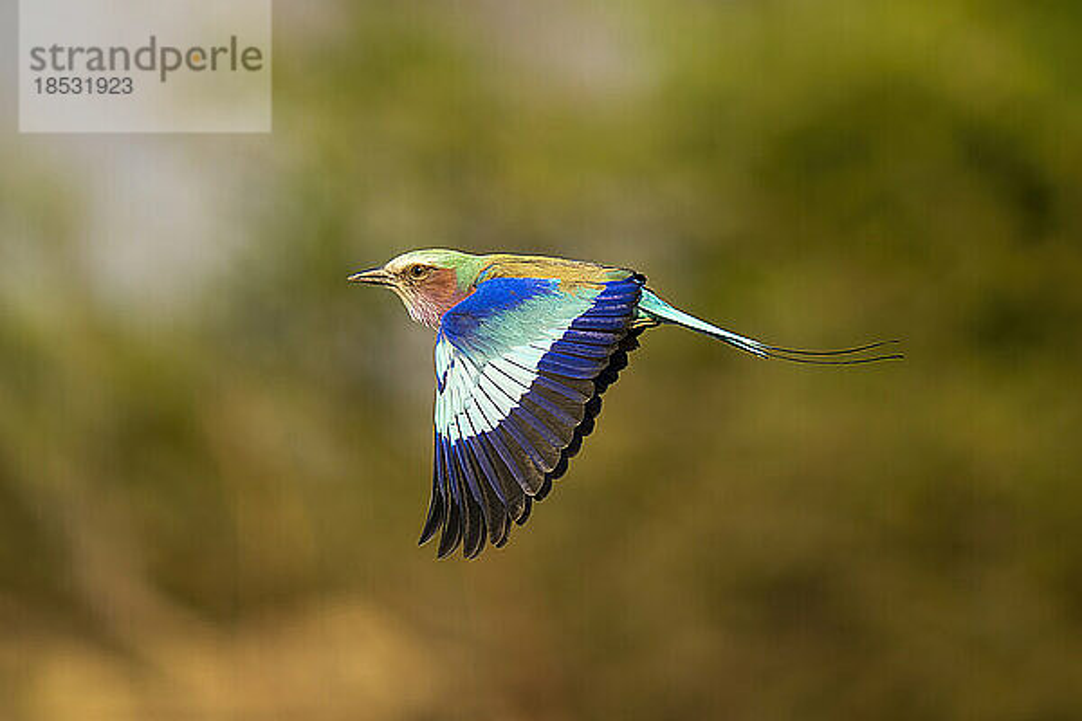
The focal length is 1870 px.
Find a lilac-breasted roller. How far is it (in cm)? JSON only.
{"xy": [529, 374], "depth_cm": 123.9}
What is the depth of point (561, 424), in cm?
120.4
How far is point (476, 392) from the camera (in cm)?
125.3
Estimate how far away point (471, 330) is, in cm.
128.3
